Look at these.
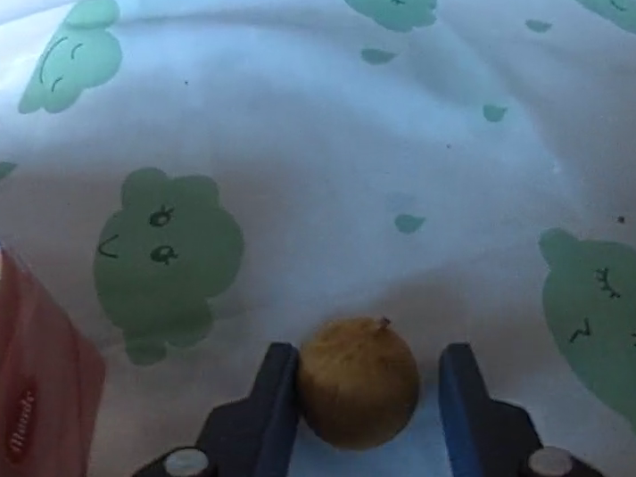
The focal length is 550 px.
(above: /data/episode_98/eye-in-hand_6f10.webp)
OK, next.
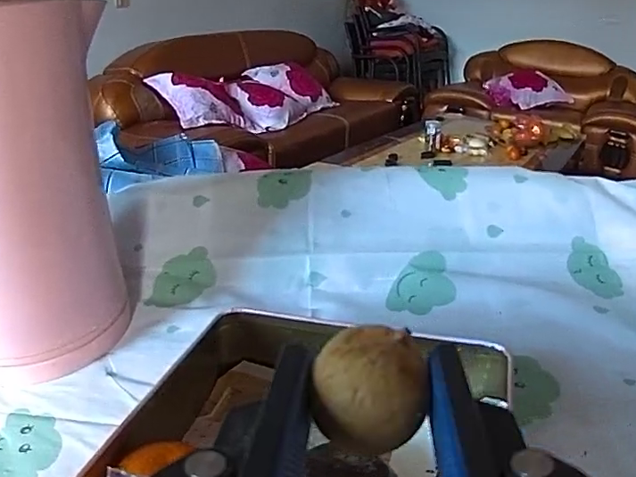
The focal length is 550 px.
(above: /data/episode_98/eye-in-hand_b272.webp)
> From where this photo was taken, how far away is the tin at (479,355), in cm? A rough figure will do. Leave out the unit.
25
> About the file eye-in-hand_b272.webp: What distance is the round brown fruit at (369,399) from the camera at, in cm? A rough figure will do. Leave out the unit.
10
